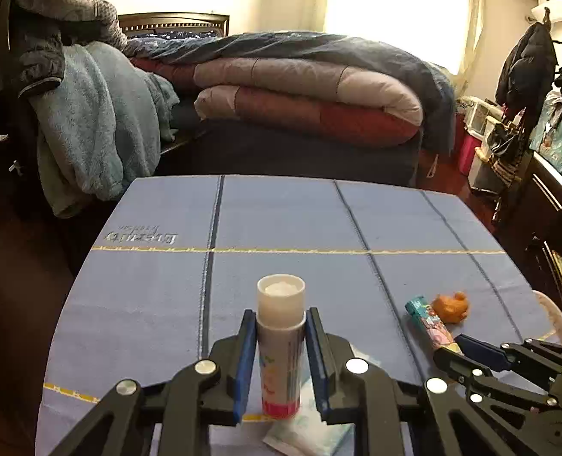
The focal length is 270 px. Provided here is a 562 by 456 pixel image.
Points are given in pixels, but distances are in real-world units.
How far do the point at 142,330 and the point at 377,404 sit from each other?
0.19m

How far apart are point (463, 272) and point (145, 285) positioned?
0.35 m

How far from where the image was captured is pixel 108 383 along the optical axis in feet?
0.45

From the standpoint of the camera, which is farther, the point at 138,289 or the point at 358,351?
the point at 138,289

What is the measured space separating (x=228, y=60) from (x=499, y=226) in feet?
5.12

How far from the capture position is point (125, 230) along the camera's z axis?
26.6 centimetres

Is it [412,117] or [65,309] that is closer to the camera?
[65,309]

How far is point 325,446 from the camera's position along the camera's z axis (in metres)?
0.12

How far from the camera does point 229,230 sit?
0.926 feet

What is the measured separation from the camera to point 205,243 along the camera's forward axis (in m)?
0.26

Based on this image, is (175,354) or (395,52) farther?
(395,52)

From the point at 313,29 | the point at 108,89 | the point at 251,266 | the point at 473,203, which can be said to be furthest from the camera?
the point at 313,29

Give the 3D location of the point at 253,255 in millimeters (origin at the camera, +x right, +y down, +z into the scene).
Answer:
(-27, 27, 255)

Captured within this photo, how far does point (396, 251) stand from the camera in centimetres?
28.2

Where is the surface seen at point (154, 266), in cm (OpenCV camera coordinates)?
(-12.1, 3.5, 23.1)

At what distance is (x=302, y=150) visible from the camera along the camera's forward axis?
0.57 meters

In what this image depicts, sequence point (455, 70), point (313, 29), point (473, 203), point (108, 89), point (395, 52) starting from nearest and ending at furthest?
point (108, 89), point (395, 52), point (473, 203), point (455, 70), point (313, 29)

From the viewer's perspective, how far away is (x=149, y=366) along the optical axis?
0.15 meters

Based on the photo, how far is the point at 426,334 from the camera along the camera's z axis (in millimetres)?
187

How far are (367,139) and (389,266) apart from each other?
0.32m

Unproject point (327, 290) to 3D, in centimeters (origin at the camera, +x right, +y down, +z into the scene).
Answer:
(4.2, 5.6, 23.0)

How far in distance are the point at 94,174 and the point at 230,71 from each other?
0.41 meters

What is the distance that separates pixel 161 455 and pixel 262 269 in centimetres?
20.8
